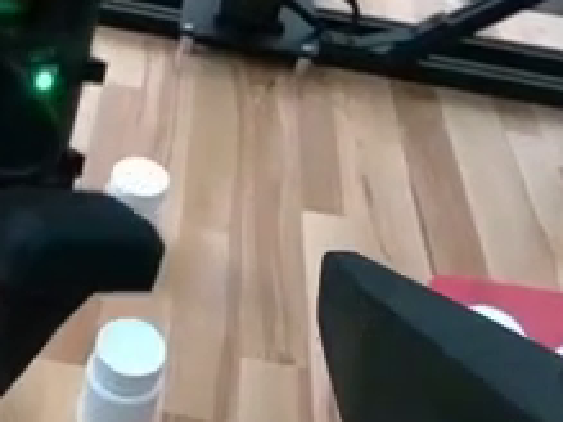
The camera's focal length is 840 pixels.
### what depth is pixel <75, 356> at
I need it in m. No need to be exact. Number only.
0.49

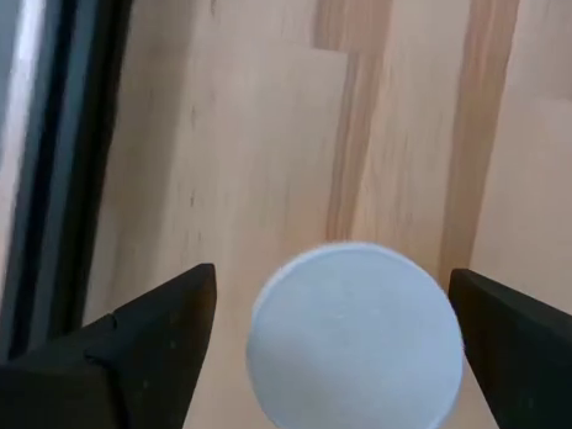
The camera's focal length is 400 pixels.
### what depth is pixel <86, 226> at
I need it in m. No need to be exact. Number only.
0.15

